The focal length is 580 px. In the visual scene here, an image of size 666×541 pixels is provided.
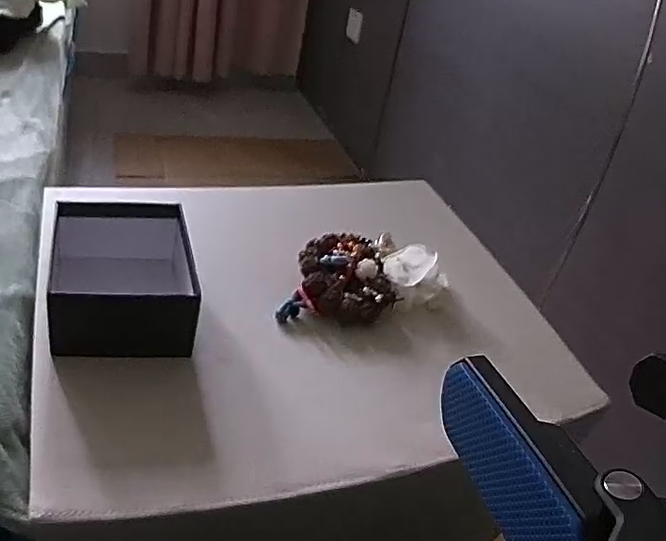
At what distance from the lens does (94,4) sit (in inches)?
65.17

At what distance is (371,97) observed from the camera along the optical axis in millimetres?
1547

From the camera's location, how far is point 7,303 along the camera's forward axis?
15.61 inches

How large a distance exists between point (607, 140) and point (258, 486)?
752mm

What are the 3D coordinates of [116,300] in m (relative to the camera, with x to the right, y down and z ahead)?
(-0.138, 0.021, 0.354)

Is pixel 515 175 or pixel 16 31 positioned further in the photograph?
pixel 515 175

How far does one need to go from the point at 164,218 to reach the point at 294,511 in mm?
245

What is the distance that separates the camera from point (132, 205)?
43.9 cm

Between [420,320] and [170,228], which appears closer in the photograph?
[170,228]

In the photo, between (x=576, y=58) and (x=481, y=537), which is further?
(x=576, y=58)

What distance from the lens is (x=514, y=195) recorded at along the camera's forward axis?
1044 mm

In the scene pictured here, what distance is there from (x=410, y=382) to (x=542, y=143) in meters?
0.680

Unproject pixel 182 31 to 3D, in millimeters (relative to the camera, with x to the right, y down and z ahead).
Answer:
(-465, -762, 1693)

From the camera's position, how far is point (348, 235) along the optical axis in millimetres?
540

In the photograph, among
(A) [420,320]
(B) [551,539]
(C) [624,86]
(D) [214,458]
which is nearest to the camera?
(B) [551,539]

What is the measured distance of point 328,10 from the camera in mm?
1732

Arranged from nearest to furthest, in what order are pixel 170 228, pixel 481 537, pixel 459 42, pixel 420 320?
pixel 170 228
pixel 420 320
pixel 481 537
pixel 459 42

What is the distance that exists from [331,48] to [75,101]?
0.840m

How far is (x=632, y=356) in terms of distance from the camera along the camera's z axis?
31.31 inches

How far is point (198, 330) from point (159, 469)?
130 millimetres

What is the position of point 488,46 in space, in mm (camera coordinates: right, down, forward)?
(326, -424, 1064)

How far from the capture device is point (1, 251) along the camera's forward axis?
439mm

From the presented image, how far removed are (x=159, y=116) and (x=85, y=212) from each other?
136.7 centimetres
